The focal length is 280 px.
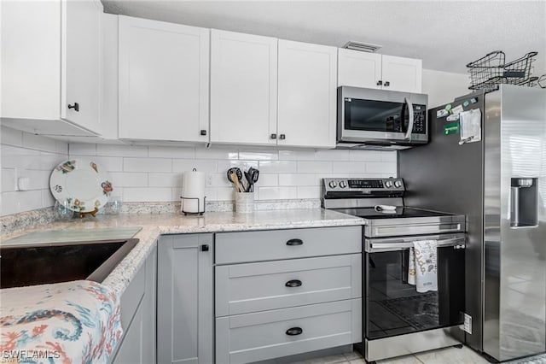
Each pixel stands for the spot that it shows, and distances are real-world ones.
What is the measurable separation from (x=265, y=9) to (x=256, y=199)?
1.34 metres

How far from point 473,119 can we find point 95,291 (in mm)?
2236

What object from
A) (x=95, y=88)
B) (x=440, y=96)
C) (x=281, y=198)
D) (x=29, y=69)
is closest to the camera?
(x=29, y=69)

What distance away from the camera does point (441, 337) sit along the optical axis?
1948mm

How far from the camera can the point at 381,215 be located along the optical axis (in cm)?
196

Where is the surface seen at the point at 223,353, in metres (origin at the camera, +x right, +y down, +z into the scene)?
(-0.28, 0.99, 1.63)

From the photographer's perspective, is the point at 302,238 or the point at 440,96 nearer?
the point at 302,238

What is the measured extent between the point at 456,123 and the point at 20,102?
2461 millimetres

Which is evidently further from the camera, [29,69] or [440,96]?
[440,96]

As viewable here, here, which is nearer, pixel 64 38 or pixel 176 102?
pixel 64 38

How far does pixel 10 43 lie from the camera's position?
107 centimetres

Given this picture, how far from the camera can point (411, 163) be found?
2.48 m

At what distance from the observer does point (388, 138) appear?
215 centimetres

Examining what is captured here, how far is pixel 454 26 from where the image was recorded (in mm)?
1985

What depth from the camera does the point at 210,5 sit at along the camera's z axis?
1.77 meters

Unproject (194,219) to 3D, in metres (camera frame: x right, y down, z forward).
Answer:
(-0.50, 0.24, 1.82)

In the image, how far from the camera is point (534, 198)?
72.0 inches

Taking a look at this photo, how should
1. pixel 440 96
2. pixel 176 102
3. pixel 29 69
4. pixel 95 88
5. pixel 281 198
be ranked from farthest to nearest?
pixel 440 96
pixel 281 198
pixel 176 102
pixel 95 88
pixel 29 69

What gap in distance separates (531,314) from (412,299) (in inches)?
29.9

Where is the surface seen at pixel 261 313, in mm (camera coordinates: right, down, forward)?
(-69, 780, 1676)

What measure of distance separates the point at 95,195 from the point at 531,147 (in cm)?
287

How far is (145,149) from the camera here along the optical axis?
6.84 ft

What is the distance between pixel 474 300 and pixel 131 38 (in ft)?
9.13
